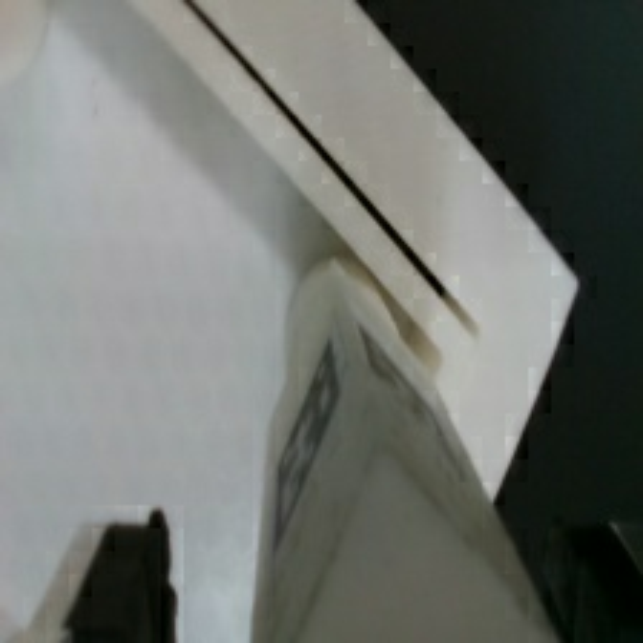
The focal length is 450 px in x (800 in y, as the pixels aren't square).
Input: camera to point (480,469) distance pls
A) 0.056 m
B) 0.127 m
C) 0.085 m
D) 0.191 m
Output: B)
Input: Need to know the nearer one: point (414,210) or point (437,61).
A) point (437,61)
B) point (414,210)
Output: B)
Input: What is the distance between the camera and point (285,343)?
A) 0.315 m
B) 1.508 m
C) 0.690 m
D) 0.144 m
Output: D)
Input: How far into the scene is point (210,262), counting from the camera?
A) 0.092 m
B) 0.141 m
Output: B)
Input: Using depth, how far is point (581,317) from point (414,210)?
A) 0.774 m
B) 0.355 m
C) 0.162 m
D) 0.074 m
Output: D)
